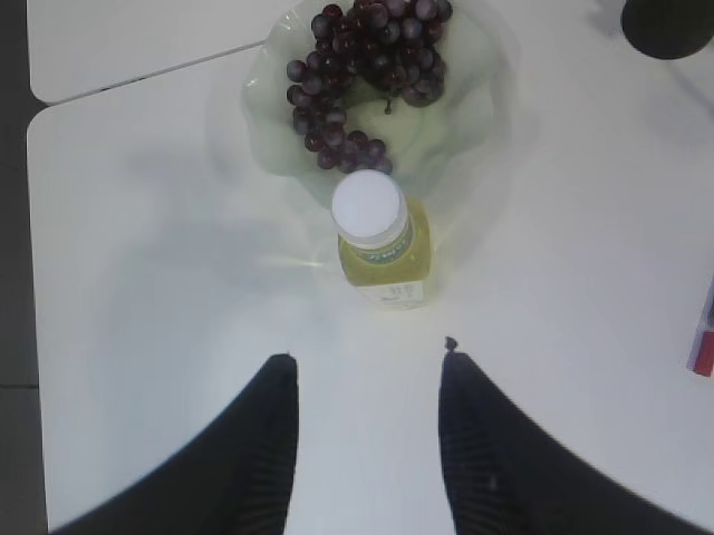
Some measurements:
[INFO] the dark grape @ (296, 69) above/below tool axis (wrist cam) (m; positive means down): -0.047
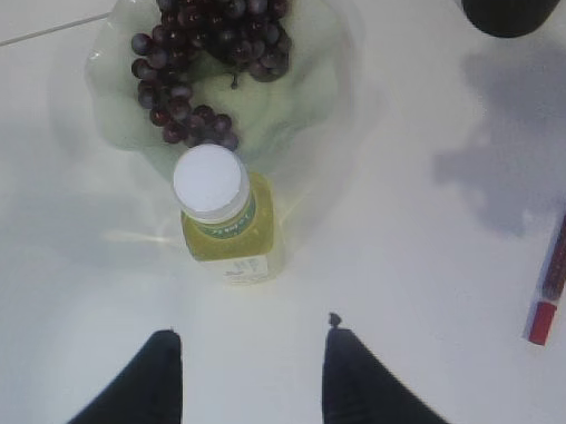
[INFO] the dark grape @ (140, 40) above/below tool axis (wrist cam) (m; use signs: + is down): -0.051
